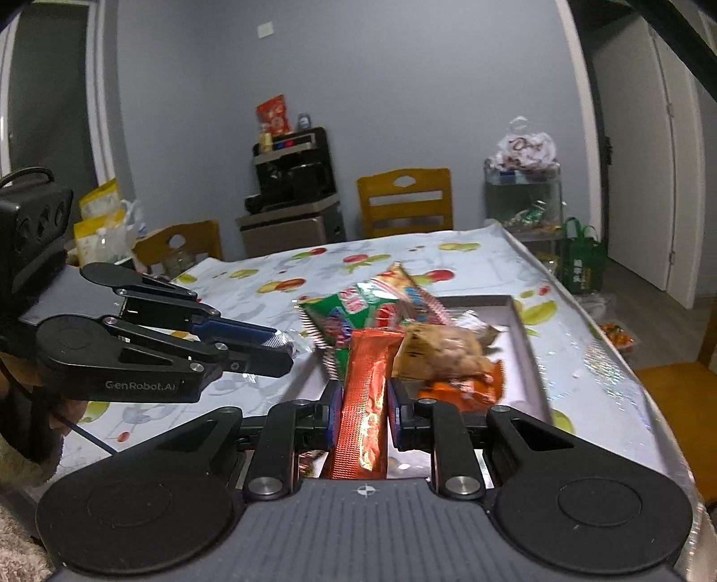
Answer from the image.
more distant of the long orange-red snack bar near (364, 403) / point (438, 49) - point (438, 49)
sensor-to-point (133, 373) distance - 115 mm
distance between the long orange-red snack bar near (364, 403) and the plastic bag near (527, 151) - 1407 mm
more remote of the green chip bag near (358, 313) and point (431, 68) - point (431, 68)
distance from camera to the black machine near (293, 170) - 1461 mm
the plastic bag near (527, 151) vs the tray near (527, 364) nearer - the tray
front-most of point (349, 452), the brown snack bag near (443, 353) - point (349, 452)
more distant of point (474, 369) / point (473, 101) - point (473, 101)
